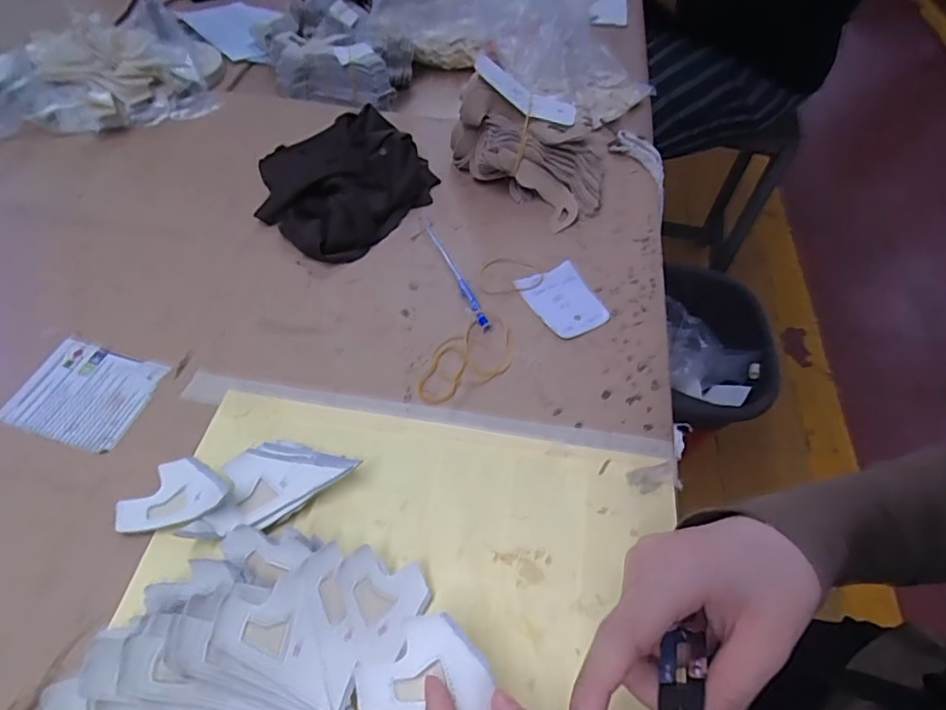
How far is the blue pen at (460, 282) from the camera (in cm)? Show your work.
Edges: (428, 224), (488, 330)
Real size across the view: about 10.3 cm
Size in pixels = sqrt((488 - 428)^2 + (330 - 224)^2) = 122 px
Focal length: about 550 px
Distance from the camera = focal length * real size / size in pixels = 550 * 10.3 / 122 = 46.4 cm
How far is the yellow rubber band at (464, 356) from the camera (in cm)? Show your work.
Edges: (417, 387), (510, 336)
Real size across the view: about 7.9 cm
Size in pixels = sqrt((510 - 417)^2 + (387 - 336)^2) = 106 px
Distance from the camera = focal length * real size / size in pixels = 550 * 7.9 / 106 = 41.0 cm
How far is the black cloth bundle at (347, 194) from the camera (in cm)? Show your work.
Edges: (281, 233), (410, 134)
Real size across the view: about 15.1 cm
Size in pixels = sqrt((410 - 281)^2 + (233 - 134)^2) = 163 px
Distance from the camera = focal length * real size / size in pixels = 550 * 15.1 / 163 = 51.0 cm
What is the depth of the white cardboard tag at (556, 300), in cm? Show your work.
Edges: (535, 274), (582, 334)
Real size across the view: about 6.3 cm
Size in pixels = sqrt((582 - 535)^2 + (334 - 274)^2) = 76 px
Distance from the camera = focal length * real size / size in pixels = 550 * 6.3 / 76 = 45.6 cm
